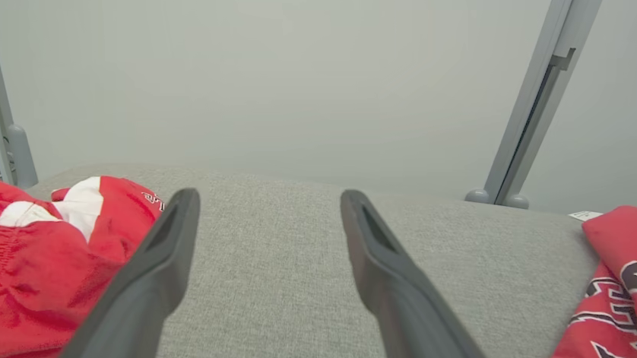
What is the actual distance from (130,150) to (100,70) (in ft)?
0.554

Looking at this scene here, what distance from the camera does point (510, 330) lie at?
0.249 meters

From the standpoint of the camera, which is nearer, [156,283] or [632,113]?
[156,283]

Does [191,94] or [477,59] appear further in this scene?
[191,94]

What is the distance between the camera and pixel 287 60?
0.637 meters

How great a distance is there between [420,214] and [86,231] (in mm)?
296

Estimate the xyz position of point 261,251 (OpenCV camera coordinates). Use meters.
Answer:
(-0.044, 0.058, 0.290)

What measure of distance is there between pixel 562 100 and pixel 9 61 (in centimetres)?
101.6

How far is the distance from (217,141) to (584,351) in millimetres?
633

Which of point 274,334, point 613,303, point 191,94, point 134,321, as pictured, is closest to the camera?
point 134,321

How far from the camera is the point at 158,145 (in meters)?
0.731

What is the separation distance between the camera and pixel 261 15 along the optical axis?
606 millimetres

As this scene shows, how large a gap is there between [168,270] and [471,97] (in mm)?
655

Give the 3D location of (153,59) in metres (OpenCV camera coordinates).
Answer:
(-0.301, -0.218, 0.651)

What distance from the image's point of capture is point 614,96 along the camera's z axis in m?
0.625

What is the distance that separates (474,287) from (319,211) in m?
0.147

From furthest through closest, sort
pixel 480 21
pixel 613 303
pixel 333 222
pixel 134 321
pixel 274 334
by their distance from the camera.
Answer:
pixel 480 21
pixel 333 222
pixel 613 303
pixel 274 334
pixel 134 321

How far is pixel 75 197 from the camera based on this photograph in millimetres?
271

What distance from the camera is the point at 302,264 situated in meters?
0.284

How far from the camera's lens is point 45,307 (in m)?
0.172

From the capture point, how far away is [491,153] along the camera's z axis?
68.8 centimetres

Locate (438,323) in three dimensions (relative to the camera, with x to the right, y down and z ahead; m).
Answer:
(0.021, 0.026, 0.069)
